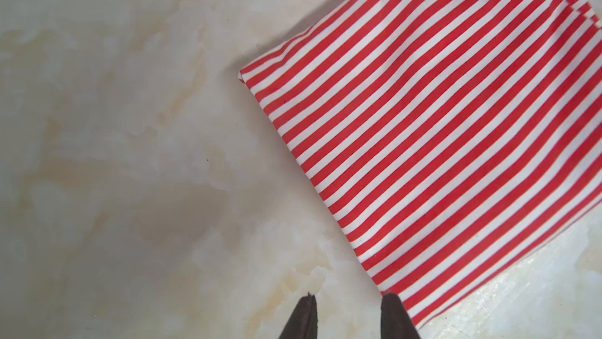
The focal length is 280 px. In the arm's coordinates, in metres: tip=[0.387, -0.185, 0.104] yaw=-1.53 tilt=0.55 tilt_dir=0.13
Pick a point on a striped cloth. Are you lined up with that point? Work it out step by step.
Striped cloth: pixel (464, 113)
Spot straight below the gripper: (350, 252)
Offset right in the picture ≈ 0.072 m
Offset up in the picture ≈ 0.083 m
Picture right, in the arm's axes = (cos(yaw), sin(yaw)) = (cos(-1.53), sin(-1.53)) = (0.041, -0.999)
Picture up, in the arm's axes = (-sin(yaw), cos(yaw)) = (0.999, 0.041)
Move = offset right × picture right + offset up × picture up = 0.072 × (0.041, -0.999) + 0.083 × (0.999, 0.041) = (0.086, -0.069) m
Target = tip + move = (0.387, -0.185) + (0.086, -0.069) = (0.473, -0.254) m
Distance to move = √(0.086² + (-0.069)²) = 0.110 m
Lined up (within 0.02 m)? 0.110 ≥ 0.02, so no
